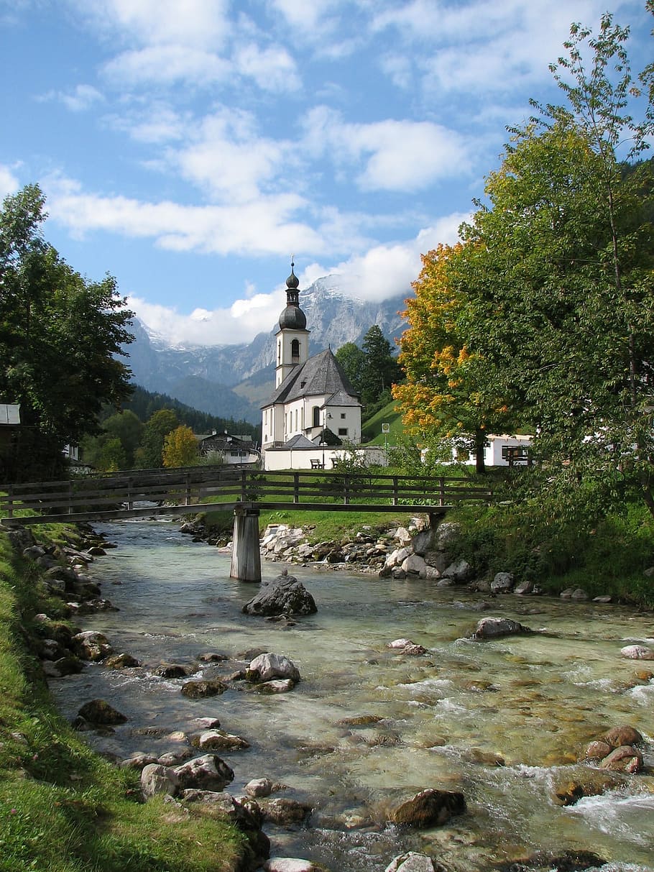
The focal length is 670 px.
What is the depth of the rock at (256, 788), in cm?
732.8
